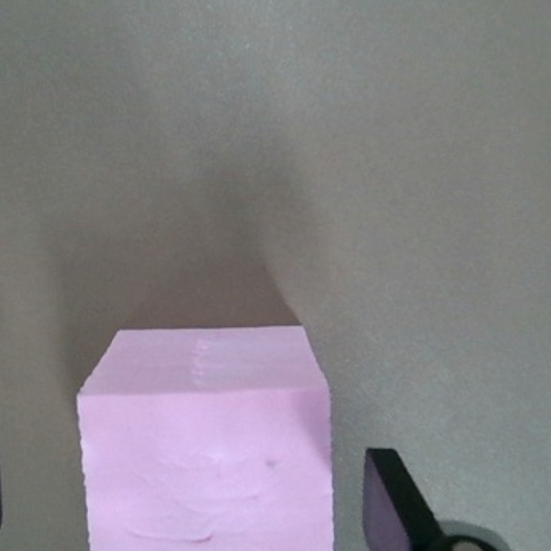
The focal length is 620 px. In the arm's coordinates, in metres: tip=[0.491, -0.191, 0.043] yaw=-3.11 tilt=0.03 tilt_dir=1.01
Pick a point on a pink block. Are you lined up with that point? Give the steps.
Pink block: at (206, 467)
Spot straight below the gripper: (181, 483)
Error right in the picture ≈ 0.007 m
Error up in the picture ≈ 0.009 m
Picture right, in the arm's axes = (cos(yaw), sin(yaw)) = (cos(-3.11), sin(-3.11)) = (-1.000, -0.032)
Picture up, in the arm's axes = (-sin(yaw), cos(yaw)) = (0.032, -1.000)
Move = error right * picture right + error up * picture up = 0.007 * (-1.000, -0.032) + 0.009 * (0.032, -1.000) = (-0.007, -0.009) m
Goal = tip + move = (0.491, -0.191) + (-0.007, -0.009) = (0.484, -0.200) m
Distance to move = sqrt((-0.007)^2 + (-0.009)^2) = 0.011 m
Lined up (within 0.02 m)? 0.011 < 0.02, so yes
